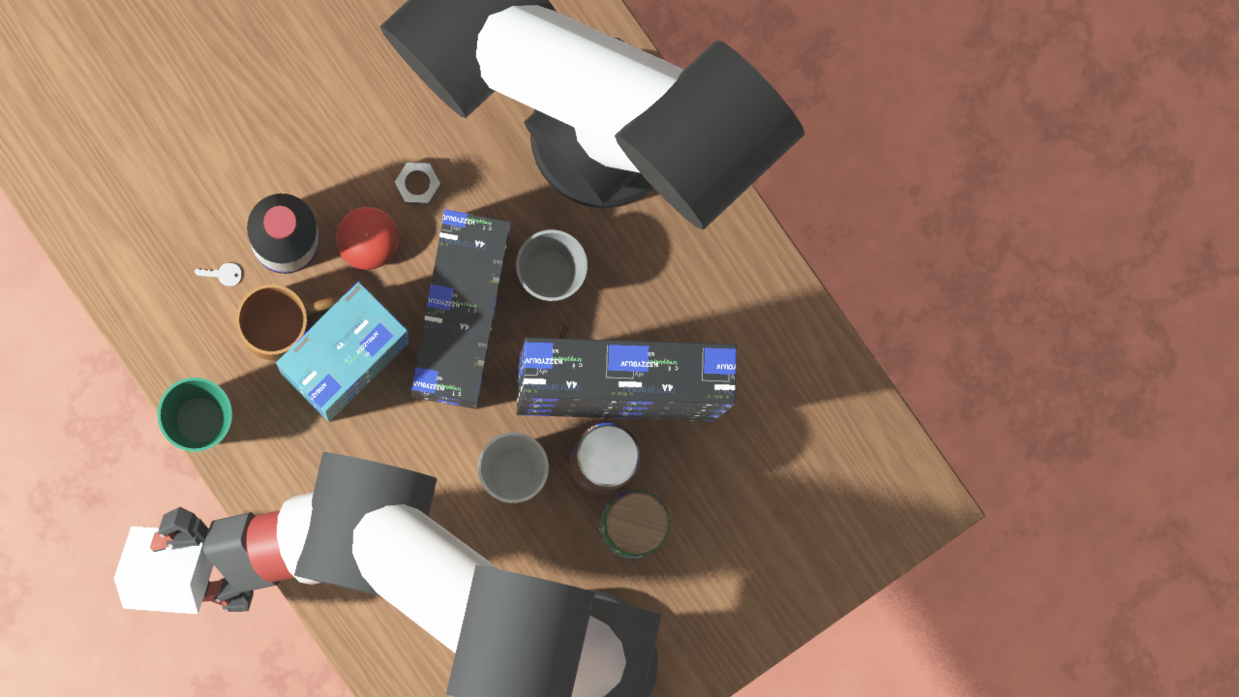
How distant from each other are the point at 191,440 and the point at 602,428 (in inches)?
16.46

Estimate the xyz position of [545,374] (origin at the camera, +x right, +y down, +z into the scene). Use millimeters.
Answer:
(-67, 23, 4058)

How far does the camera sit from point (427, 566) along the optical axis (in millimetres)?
3954

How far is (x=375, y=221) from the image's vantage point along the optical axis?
430.1 cm

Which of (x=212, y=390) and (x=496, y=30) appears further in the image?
(x=212, y=390)

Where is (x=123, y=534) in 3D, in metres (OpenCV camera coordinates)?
(-0.567, 0.213, 5.112)

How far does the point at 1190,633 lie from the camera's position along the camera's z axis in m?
5.160

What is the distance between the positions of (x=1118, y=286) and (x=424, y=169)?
1147 mm

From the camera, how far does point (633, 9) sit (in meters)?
5.182

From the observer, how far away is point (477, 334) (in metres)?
4.248

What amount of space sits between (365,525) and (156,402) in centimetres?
39.3

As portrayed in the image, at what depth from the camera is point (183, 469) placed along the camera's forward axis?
5120 millimetres

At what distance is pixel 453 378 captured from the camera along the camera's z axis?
424.4 centimetres

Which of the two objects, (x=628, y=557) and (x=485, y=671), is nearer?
(x=485, y=671)

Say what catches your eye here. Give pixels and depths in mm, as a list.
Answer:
- jar [634,524]: 4229 mm

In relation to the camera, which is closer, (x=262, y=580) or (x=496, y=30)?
(x=496, y=30)

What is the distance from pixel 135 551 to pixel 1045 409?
4.516ft

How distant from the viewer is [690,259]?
4.365 m
